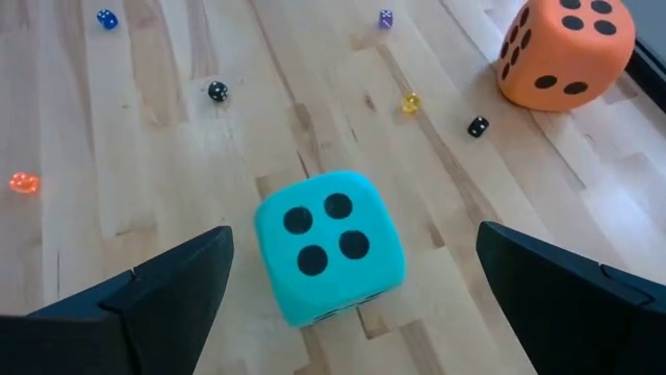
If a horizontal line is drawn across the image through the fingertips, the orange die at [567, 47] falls above it.
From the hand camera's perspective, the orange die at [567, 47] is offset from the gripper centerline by 65 mm up.
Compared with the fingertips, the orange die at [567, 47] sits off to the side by 178 mm to the right.
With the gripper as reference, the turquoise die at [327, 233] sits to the left.
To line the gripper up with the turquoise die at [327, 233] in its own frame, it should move 13 mm to the left and 40 mm down.
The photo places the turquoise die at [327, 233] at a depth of 199 mm.
